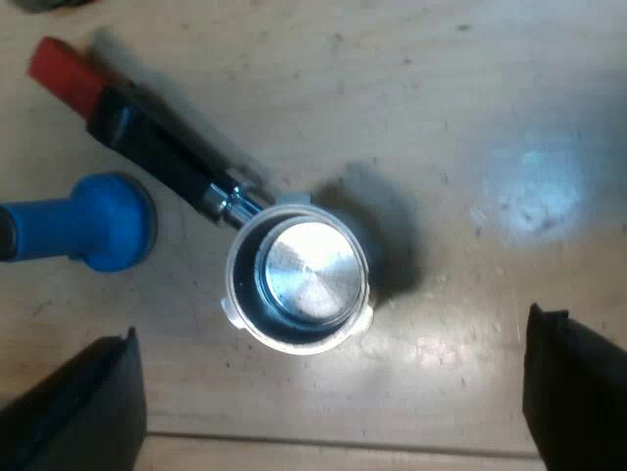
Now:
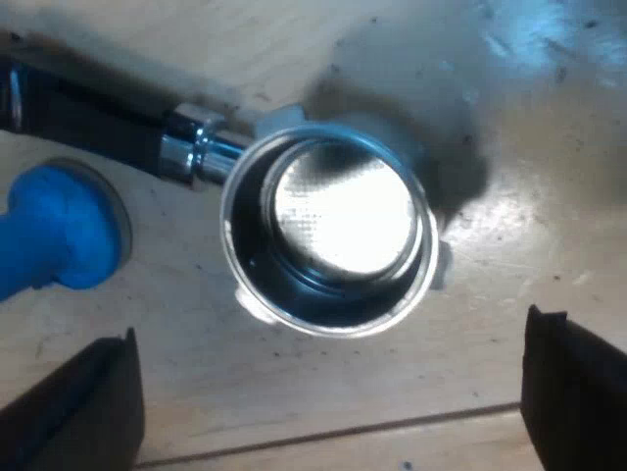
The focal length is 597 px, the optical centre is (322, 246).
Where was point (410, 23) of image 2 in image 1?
[395, 168]
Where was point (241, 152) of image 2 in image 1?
[259, 211]
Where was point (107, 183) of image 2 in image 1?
[152, 202]
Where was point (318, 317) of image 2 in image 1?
[273, 334]
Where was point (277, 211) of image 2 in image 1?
[269, 256]
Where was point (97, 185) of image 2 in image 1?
[145, 201]
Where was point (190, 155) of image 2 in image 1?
[224, 202]
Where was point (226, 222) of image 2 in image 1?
[234, 251]
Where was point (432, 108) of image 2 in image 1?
[393, 225]
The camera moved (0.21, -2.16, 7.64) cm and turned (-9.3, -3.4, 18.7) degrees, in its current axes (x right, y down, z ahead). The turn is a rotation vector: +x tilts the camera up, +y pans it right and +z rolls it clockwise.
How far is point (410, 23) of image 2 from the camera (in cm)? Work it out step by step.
In image 1: (395, 168)
Lens distortion: small
Corrected for the turn = (395, 168) rotated by (9.3, 3.4, -18.7) degrees = (388, 41)
Shift in x = 388 - 410 = -22 px
Pixels from centre = 388 - 322 = 66 px
Depth = (focal length * move right - pixels from centre * move ahead) / shift = (597 * 0.21 - 66 * 7.64) / (-22) = (125.37 - 504.24) / (-22) = -378.87 / (-22) = 17.2 cm
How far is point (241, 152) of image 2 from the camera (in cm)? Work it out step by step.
In image 1: (259, 211)
Lens distortion: small
Corrected for the turn = (259, 211) rotated by (9.3, 3.4, -18.7) degrees = (269, 131)
Shift in x = 269 - 241 = 28 px
Pixels from centre = 269 - 322 = -53 px
Depth = (focal length * move right - pixels from centre * move ahead) / shift = (597 * 0.21 - (-53) * 7.64) / 28 = (125.37 - (-404.92)) / 28 = 530.29 / 28 = 18.9 cm
